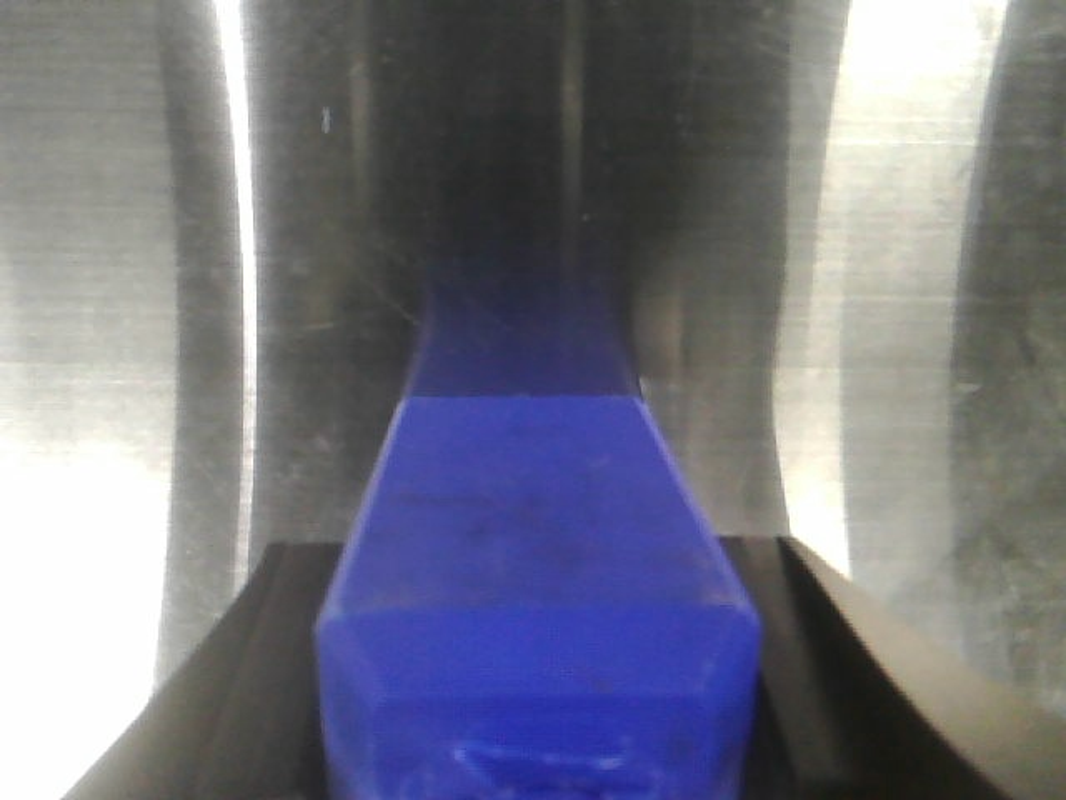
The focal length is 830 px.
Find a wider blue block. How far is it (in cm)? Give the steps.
Pixel: (538, 625)
Edges: (328, 597), (745, 597)
Span in the image = 745 − 328 = 417 px
True span ≈ 3.7 cm
Depth = focal length × true span ÷ span in the image = 830 × 3.7 ÷ 417 = 7.4 cm
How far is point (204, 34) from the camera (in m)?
0.13
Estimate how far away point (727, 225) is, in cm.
14.4
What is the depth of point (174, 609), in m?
0.16
